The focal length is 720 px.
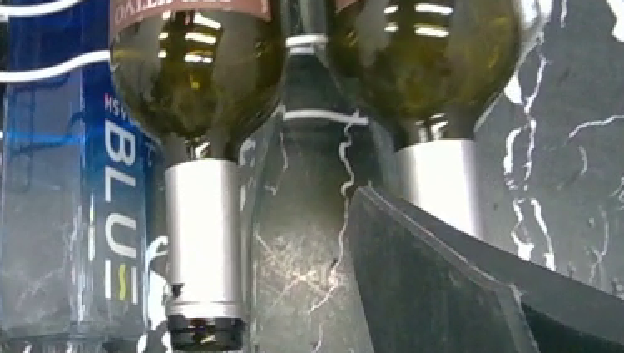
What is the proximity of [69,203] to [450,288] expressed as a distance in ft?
0.890

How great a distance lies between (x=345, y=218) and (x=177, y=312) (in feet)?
0.580

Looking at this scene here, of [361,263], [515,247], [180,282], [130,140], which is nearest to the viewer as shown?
[361,263]

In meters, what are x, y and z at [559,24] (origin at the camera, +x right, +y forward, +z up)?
(0.143, 0.459, 0.091)

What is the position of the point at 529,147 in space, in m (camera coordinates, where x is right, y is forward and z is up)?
(0.119, 0.438, 0.018)

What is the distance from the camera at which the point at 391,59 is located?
0.272m

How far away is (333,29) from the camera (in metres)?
0.287

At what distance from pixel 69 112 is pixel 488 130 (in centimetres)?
23.7

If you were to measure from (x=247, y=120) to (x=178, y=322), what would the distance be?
80mm

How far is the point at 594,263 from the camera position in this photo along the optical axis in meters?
0.422

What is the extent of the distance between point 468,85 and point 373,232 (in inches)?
5.76

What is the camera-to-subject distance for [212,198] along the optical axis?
0.273m

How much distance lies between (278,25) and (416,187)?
81mm

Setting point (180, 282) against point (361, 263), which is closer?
point (361, 263)

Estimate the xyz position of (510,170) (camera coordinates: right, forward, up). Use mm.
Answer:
(107, 434, 4)

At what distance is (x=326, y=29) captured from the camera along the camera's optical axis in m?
0.292

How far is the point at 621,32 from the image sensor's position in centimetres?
45.8

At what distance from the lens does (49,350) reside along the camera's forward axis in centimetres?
35.0

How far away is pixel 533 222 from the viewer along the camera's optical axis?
1.398ft

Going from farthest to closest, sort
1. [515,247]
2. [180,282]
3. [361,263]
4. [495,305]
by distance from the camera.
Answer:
[515,247]
[180,282]
[361,263]
[495,305]

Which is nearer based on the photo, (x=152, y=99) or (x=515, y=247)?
(x=152, y=99)

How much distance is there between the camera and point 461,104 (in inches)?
10.84

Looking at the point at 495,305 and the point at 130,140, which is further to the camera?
the point at 130,140
